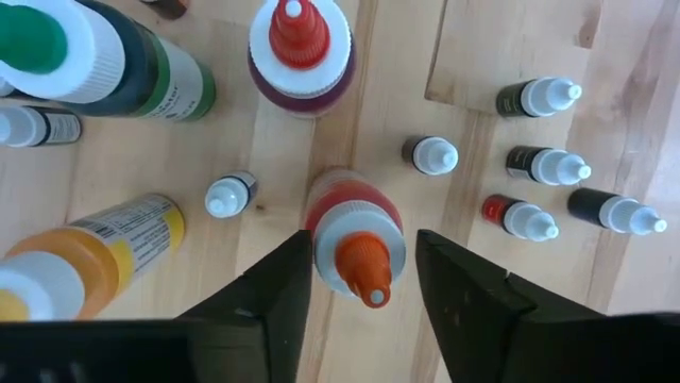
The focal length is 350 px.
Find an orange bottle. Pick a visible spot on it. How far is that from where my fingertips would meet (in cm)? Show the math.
Where the fingertips would meet: at (371, 249), depth ≈ 10.9 cm
Orange bottle: at (69, 267), depth ≈ 10.8 cm
Forward = object depth - fingertip depth = 10.8 - 10.9 = -0.1 cm
Right of the fingertips ≈ -9.5 cm
Down from the fingertips ≈ 0.6 cm
Total distance = √(forward² + right² + down²) = √((-0.1)² + (-9.5)² + 0.6²) = 9.5 cm
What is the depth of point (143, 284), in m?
0.194
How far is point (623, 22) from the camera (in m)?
0.188
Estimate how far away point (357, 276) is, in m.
0.083
